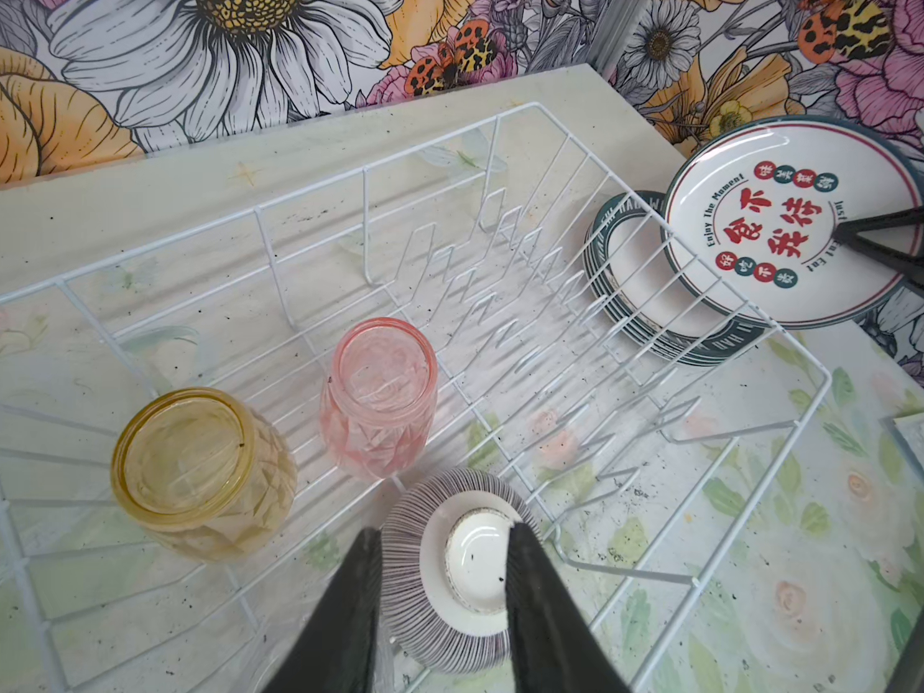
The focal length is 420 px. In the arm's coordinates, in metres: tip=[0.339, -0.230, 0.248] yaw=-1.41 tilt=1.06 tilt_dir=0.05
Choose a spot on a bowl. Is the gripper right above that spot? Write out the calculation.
Bowl: at (458, 590)
Spot straight below the gripper: (377, 591)
Gap right in the picture ~ 0.038 m
Gap up in the picture ~ -0.002 m
Picture right, in the arm's axes = (cos(yaw), sin(yaw)) = (cos(-1.41), sin(-1.41)) = (0.160, -0.987)
Picture up, in the arm's axes = (-sin(yaw), cos(yaw)) = (0.987, 0.160)
Move = gap right * picture right + gap up * picture up = 0.038 * (0.160, -0.987) + (-0.002) * (0.987, 0.160) = (0.004, -0.038) m
Target = tip + move = (0.339, -0.230) + (0.004, -0.038) = (0.343, -0.268) m
Distance to move = sqrt(0.004**2 + (-0.038)**2) = 0.038 m
Lined up (within 0.02 m)? 0.038 >= 0.02, so no
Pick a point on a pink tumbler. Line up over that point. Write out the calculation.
Pink tumbler: at (377, 399)
Spot straight below the gripper: (377, 591)
Gap right in the picture ~ -0.013 m
Gap up in the picture ~ 0.081 m
Picture right, in the arm's axes = (cos(yaw), sin(yaw)) = (cos(-1.41), sin(-1.41)) = (0.160, -0.987)
Picture up, in the arm's axes = (-sin(yaw), cos(yaw)) = (0.987, 0.160)
Move = gap right * picture right + gap up * picture up = -0.013 * (0.160, -0.987) + 0.081 * (0.987, 0.160) = (0.078, 0.026) m
Target = tip + move = (0.339, -0.230) + (0.078, 0.026) = (0.417, -0.204) m
Distance to move = sqrt(0.078**2 + 0.026**2) = 0.082 m
Already lined up (within 0.02 m)? 0.082 >= 0.02, so no
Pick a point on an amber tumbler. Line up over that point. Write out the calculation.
Amber tumbler: at (199, 470)
Spot straight below the gripper: (377, 591)
Gap right in the picture ~ -0.093 m
Gap up in the picture ~ 0.043 m
Picture right, in the arm's axes = (cos(yaw), sin(yaw)) = (cos(-1.41), sin(-1.41)) = (0.160, -0.987)
Picture up, in the arm's axes = (-sin(yaw), cos(yaw)) = (0.987, 0.160)
Move = gap right * picture right + gap up * picture up = -0.093 * (0.160, -0.987) + 0.043 * (0.987, 0.160) = (0.028, 0.099) m
Target = tip + move = (0.339, -0.230) + (0.028, 0.099) = (0.367, -0.131) m
Distance to move = sqrt(0.028**2 + 0.099**2) = 0.103 m
Already lined up (within 0.02 m)? 0.103 >= 0.02, so no
